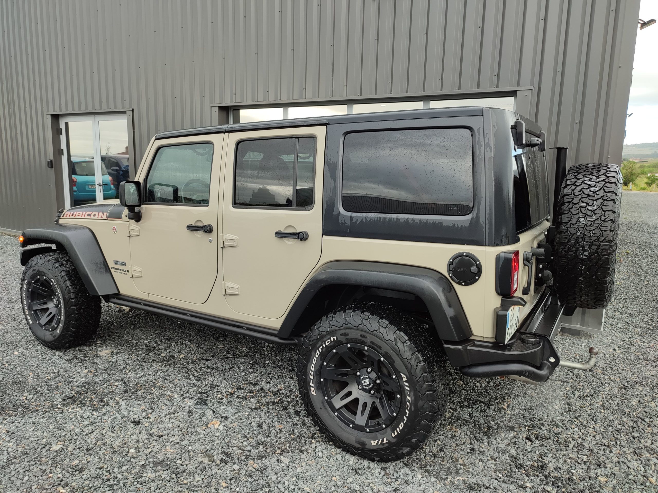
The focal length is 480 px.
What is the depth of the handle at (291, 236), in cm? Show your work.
Edge pixels: (274, 235), (308, 235)
Actual size ~ 19.4 cm
Size in pixels = 308 - 274 = 34 px
Depth = focal length * actual size / size in pixels = 480 * 19.4 / 34 = 273.9 cm
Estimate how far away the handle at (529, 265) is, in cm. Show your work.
Edge pixels: (528, 251), (526, 294)
Actual size ~ 21.9 cm
Size in pixels = sqrt((528 - 526)**2 + (294 - 251)**2) = 43 px
Depth = focal length * actual size / size in pixels = 480 * 21.9 / 43 = 244.5 cm
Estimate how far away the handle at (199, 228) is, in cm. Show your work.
Edge pixels: (186, 228), (213, 228)
Actual size ~ 17.3 cm
Size in pixels = 213 - 186 = 27 px
Depth = focal length * actual size / size in pixels = 480 * 17.3 / 27 = 307.6 cm
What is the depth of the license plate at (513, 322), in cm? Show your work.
Edge pixels: (518, 305), (505, 343)
Actual size ~ 19.9 cm
Size in pixels = sqrt((518 - 505)**2 + (343 - 305)**2) = 40 px
Depth = focal length * actual size / size in pixels = 480 * 19.9 / 40 = 238.8 cm
